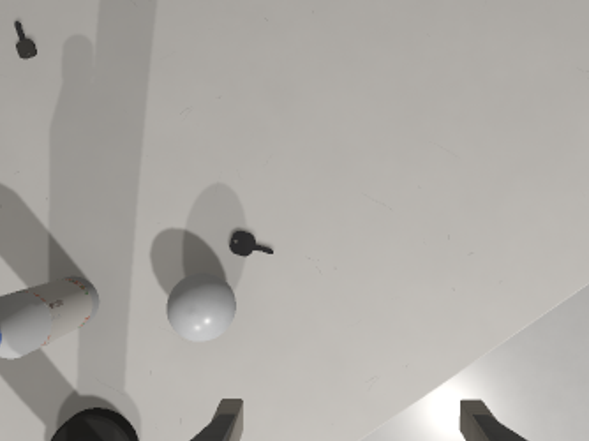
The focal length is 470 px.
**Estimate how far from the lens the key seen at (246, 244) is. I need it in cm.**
~49.8 cm.

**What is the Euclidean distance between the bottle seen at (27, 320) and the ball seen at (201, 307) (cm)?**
~14.1 cm.

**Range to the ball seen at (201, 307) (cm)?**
~44.0 cm.

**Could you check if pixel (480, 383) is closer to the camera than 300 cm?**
Yes.

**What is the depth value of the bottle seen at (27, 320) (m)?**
~0.401 m.

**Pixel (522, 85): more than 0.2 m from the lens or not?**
Yes.

